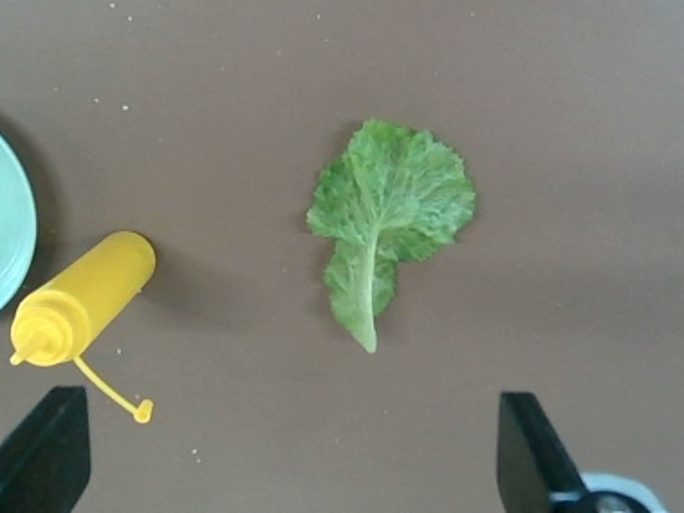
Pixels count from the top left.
### Quick sanity check: is the yellow squeeze bottle located at (65, 313) closer than 20 cm to the end effector tips?
A) No
B) Yes
A

### Where does the leaf located at (396, 199) sit, left or right, with respect to the gripper?
A) left
B) right
B

### I need the approach-axis distance from the fingertips to the leaf located at (396, 199).
A) 35.9 cm
B) 85.9 cm
C) 55.6 cm
A

